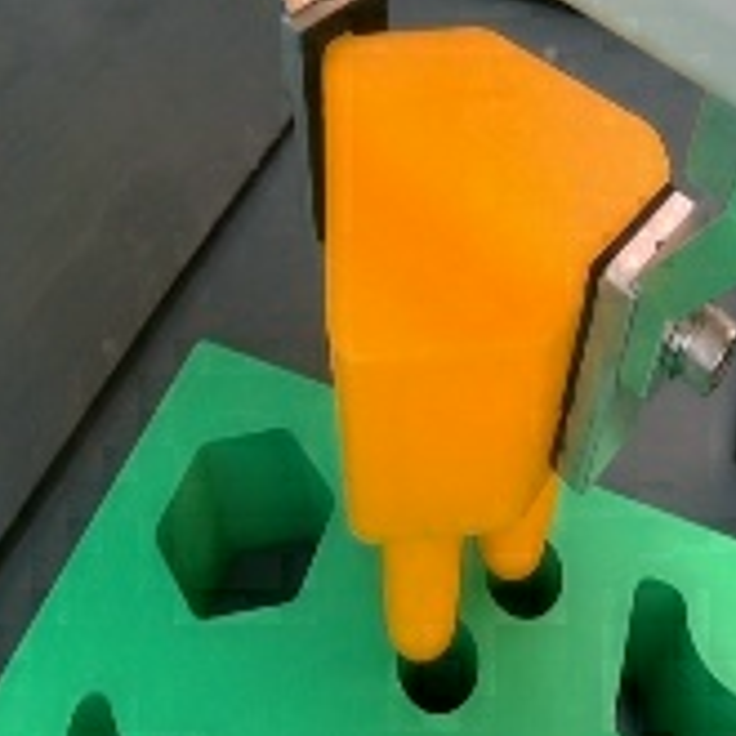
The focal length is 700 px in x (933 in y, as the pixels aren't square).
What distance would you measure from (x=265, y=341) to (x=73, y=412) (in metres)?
0.083

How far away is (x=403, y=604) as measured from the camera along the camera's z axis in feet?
0.508

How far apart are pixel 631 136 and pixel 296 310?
0.707 feet

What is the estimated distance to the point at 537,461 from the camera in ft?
0.412

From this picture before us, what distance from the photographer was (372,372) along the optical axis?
0.108 metres

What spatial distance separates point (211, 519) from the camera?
0.782ft

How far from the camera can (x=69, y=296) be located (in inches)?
11.79

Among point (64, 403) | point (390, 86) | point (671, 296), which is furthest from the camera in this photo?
point (64, 403)

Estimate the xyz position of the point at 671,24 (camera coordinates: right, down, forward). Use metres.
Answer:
(0.032, -0.027, 0.073)

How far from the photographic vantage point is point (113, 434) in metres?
0.296

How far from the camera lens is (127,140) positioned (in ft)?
1.059

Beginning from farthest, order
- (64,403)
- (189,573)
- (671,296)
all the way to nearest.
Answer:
(64,403)
(189,573)
(671,296)

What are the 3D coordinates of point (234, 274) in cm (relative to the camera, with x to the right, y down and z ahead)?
(-6.3, -3.3, 34.2)

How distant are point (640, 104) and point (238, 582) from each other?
0.298m

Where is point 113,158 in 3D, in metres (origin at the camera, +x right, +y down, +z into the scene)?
(-0.110, -0.068, 0.317)

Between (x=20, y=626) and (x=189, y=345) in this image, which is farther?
(x=189, y=345)

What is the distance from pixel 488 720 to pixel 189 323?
0.208m

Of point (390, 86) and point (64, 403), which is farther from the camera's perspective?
point (64, 403)

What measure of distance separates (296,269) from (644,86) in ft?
0.722

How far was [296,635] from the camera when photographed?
188 millimetres

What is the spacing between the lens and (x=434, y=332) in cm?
10.8

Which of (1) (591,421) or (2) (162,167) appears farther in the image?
(2) (162,167)

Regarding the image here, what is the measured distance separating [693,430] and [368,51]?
19.8cm
